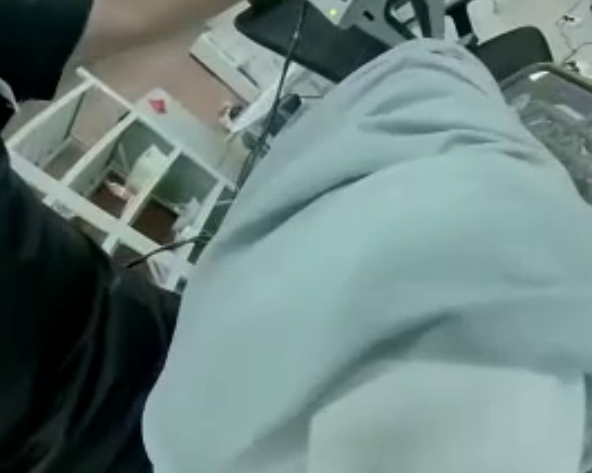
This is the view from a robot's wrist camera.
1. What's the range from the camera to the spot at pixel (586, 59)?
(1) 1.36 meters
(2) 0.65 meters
1
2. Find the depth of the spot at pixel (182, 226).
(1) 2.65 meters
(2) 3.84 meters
1
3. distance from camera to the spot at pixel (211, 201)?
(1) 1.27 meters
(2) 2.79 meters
2
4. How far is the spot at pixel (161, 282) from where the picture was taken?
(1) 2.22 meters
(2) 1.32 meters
1
